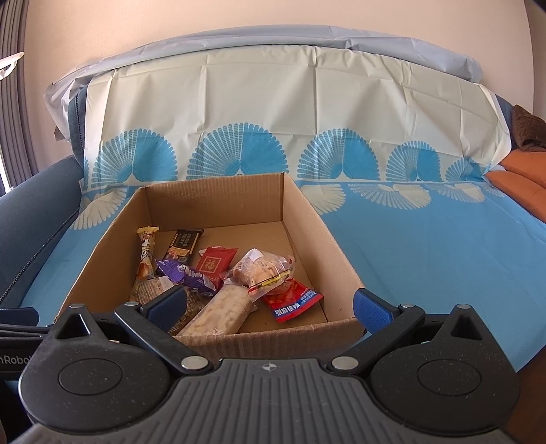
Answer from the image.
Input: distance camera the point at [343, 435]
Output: 34 mm
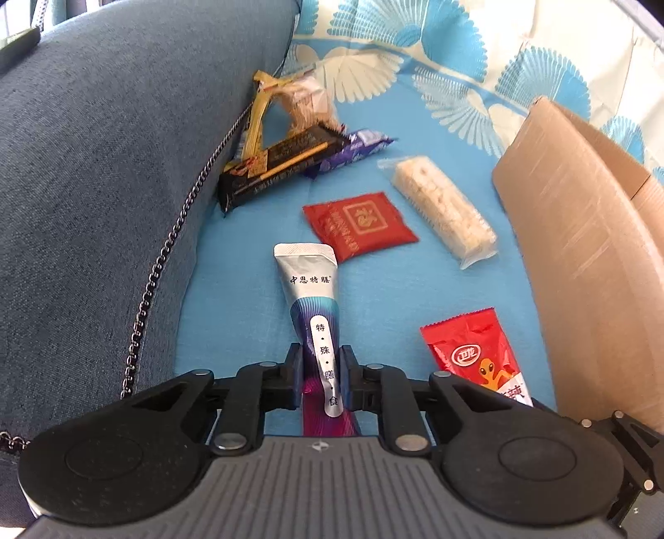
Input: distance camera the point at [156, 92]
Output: 121 mm
